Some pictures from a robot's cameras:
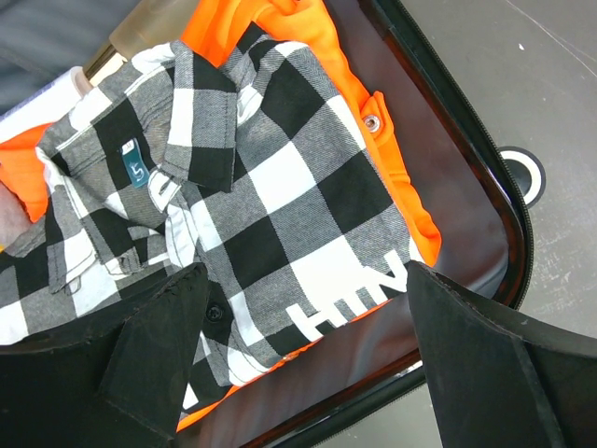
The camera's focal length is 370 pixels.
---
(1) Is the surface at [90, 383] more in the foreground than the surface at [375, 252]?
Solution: Yes.
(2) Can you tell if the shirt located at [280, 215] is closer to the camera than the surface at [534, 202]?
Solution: Yes.
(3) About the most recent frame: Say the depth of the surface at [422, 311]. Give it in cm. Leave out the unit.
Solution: 12.9
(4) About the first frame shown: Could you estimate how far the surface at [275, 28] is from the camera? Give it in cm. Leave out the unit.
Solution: 24.2
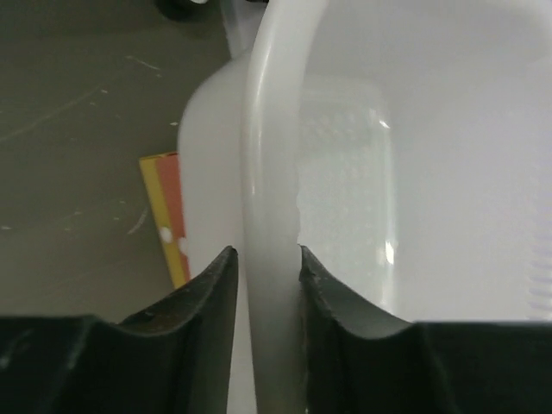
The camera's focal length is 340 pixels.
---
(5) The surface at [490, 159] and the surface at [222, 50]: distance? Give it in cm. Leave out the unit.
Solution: 37.6
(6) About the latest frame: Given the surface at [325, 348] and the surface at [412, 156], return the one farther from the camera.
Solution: surface at [412, 156]
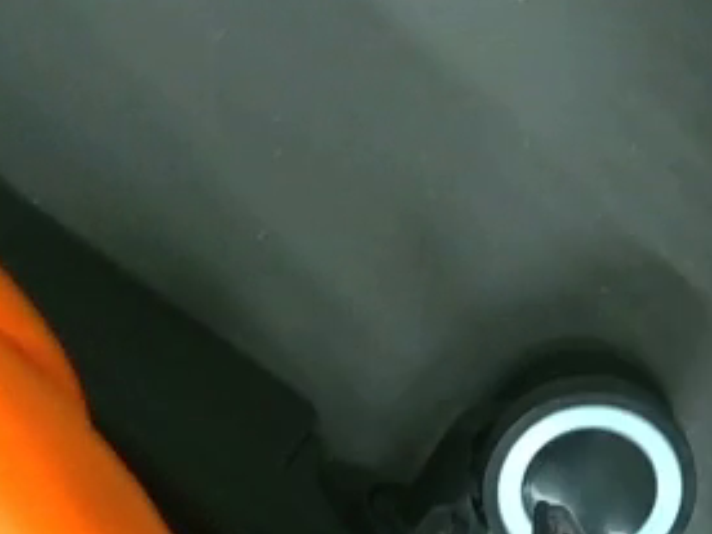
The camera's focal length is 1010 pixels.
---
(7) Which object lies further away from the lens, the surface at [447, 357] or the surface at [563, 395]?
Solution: surface at [447, 357]
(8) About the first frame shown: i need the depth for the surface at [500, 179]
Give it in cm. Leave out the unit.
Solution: 22.2
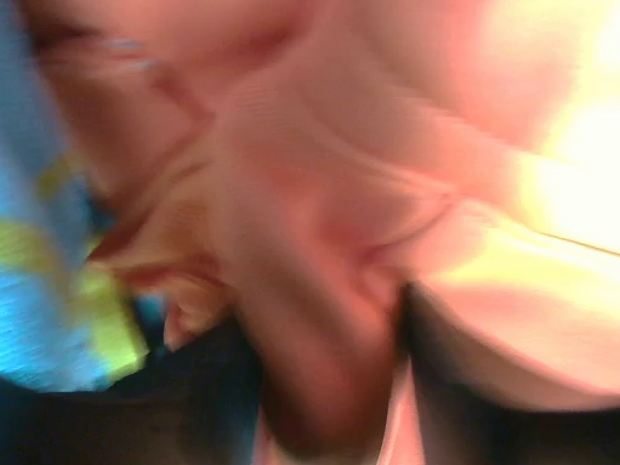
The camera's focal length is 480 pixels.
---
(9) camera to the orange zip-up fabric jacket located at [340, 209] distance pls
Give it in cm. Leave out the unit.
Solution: 11.7
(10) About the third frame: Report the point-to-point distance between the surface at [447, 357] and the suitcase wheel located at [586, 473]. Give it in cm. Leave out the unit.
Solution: 6.1
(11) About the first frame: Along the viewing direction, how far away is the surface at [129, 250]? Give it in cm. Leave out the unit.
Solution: 25.7
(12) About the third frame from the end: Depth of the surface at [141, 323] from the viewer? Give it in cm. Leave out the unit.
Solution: 7.1
